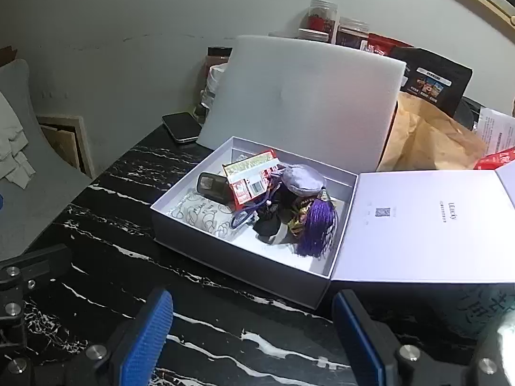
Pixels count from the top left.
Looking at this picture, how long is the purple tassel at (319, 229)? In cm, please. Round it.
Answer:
8 centimetres
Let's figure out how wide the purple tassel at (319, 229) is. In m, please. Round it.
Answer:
0.04 metres
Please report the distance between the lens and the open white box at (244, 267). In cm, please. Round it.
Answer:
32 centimetres
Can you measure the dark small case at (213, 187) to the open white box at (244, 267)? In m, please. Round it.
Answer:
0.12 metres
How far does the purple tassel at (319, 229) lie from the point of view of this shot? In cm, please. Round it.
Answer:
37 centimetres
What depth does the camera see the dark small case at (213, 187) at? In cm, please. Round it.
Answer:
38 centimetres
